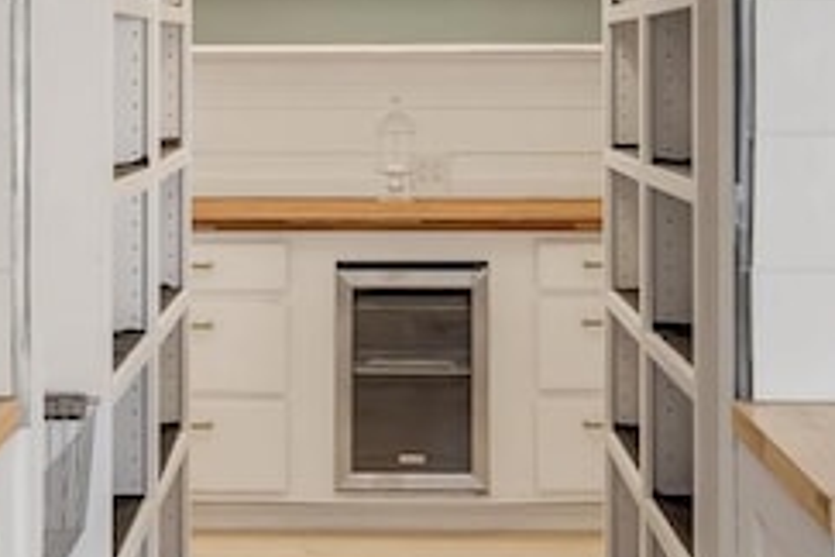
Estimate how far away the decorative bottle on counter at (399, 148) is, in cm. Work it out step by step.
Endpoints: (394, 96), (400, 199)
True span ≈ 35.1 cm
Span in the image = √((400 − 394)² + (199 − 96)²) = 103 px
Focal length ≈ 1500 px
Distance from the camera = focal length × true span ÷ span in the image = 1500 × 35.1 ÷ 103 = 511.2 cm
